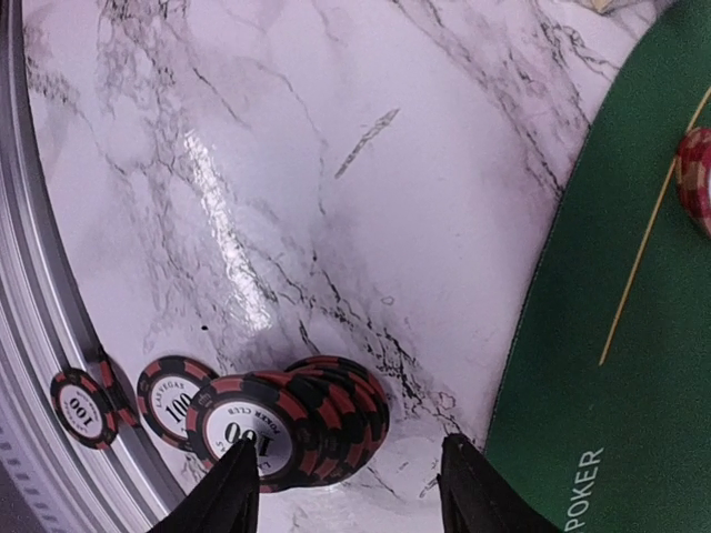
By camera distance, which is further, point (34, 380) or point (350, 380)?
point (34, 380)

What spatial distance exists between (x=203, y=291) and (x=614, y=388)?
15.3 cm

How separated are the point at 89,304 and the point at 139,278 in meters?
0.029

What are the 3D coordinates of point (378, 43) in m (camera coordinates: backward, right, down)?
(-0.108, 0.010, -0.070)

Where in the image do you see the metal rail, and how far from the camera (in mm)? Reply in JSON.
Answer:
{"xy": [22, 332], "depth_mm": 132}

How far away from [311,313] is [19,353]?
149 millimetres

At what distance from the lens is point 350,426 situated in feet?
0.332

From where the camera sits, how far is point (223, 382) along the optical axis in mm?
96

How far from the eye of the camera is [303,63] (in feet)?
0.362

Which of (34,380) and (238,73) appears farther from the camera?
(34,380)

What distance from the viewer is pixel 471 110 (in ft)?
0.357

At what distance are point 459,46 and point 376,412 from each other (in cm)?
11.8

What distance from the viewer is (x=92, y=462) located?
13.8cm

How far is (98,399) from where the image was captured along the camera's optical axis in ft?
0.425

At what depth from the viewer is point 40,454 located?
141 mm

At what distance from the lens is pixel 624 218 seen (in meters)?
0.107

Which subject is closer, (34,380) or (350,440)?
(350,440)

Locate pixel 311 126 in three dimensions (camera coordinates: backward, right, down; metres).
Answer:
(-0.113, -0.011, -0.042)
